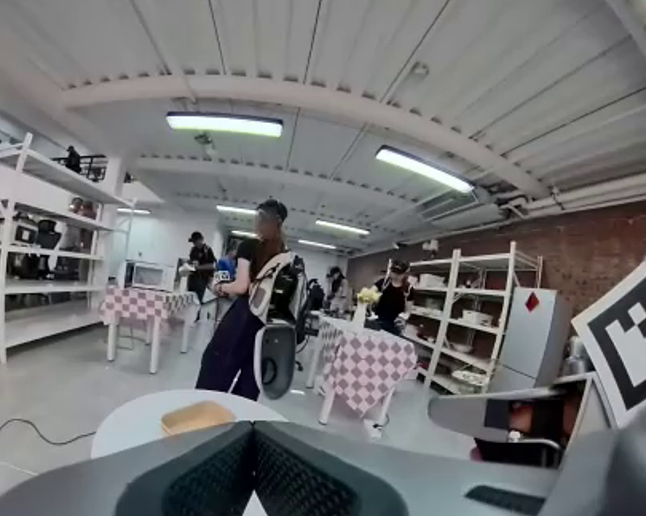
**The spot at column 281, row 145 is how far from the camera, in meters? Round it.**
3.19 m

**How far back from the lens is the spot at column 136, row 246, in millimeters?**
4453 mm

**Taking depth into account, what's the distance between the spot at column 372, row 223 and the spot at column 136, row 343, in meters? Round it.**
4.96 m

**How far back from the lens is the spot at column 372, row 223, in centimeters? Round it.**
547 cm

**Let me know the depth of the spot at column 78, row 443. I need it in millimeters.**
551 mm

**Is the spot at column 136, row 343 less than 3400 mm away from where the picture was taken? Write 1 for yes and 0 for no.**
1

